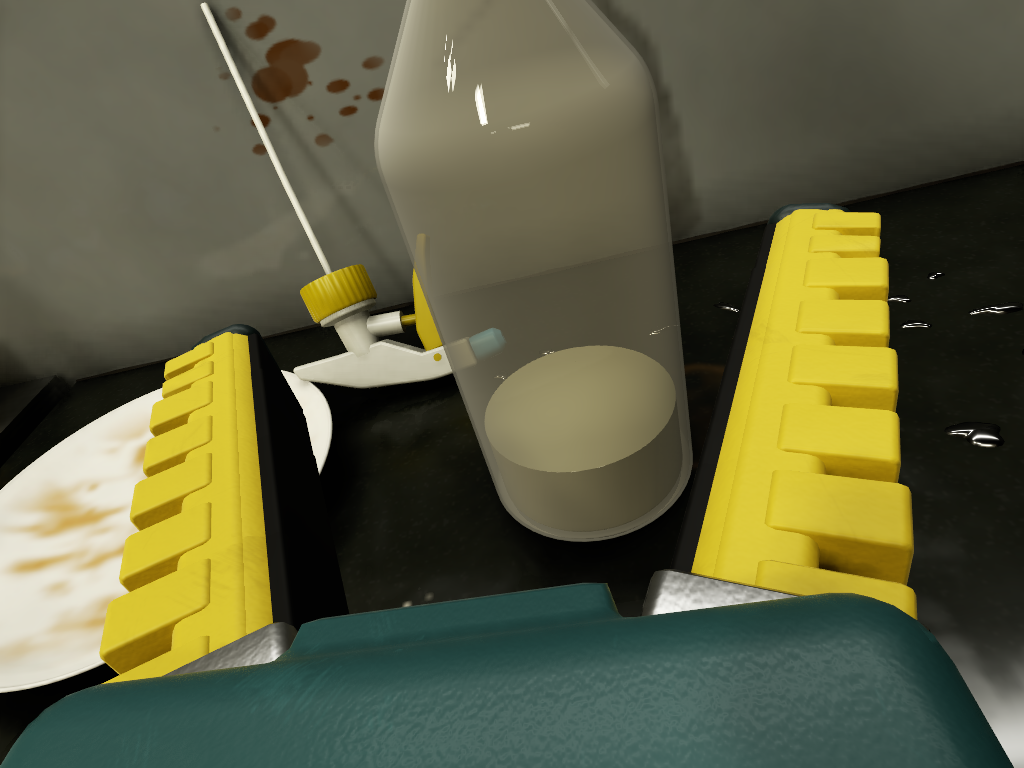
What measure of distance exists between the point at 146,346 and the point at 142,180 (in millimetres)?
128

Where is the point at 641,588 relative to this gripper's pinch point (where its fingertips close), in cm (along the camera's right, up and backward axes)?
(4.7, -8.6, -8.7)

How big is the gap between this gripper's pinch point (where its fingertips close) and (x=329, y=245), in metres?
0.314

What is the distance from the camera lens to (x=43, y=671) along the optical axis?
0.240m

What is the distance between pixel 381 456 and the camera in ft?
1.053

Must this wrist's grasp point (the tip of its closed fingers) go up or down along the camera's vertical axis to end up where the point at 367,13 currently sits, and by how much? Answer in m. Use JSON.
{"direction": "up", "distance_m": 0.186}

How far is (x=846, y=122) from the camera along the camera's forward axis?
380 mm

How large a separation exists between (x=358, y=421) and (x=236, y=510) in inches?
10.44

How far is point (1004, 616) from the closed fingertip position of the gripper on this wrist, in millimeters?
178

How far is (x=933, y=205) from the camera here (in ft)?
1.256

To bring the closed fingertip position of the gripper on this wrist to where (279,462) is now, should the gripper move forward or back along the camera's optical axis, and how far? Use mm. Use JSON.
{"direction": "back", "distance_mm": 38}

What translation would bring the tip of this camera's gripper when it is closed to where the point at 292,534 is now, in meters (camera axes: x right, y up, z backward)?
(-0.031, -0.034, 0.050)

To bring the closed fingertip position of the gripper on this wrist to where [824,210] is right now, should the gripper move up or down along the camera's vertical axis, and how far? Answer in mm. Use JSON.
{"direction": "up", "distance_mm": 19}

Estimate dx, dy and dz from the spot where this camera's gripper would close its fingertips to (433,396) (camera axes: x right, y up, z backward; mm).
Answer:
(-43, -20, -211)

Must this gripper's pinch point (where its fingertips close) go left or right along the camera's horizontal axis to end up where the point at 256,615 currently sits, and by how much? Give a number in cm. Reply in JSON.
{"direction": "left", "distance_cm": 2.9}

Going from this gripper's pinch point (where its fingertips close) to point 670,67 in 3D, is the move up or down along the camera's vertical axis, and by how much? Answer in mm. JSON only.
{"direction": "up", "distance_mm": 167}

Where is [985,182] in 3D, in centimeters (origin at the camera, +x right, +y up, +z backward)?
(29.2, 12.4, -38.9)

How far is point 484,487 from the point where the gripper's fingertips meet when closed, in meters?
0.158

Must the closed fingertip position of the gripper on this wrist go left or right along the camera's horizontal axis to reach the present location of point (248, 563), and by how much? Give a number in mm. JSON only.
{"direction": "left", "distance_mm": 33}

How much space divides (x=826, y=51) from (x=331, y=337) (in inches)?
13.72
